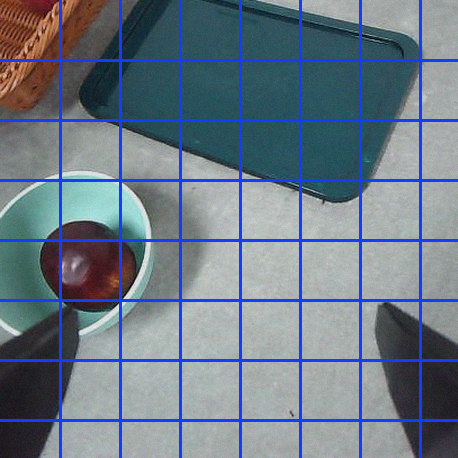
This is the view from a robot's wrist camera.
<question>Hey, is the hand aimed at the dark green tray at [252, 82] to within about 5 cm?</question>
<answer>yes</answer>
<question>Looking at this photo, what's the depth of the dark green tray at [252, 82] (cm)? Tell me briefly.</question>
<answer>Its depth is about 43.9 cm.</answer>
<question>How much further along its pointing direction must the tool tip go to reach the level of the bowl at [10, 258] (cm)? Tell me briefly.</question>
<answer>21.9 cm in the pointing direction.</answer>
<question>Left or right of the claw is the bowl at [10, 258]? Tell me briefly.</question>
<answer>For the bowl at [10, 258], it's left.</answer>
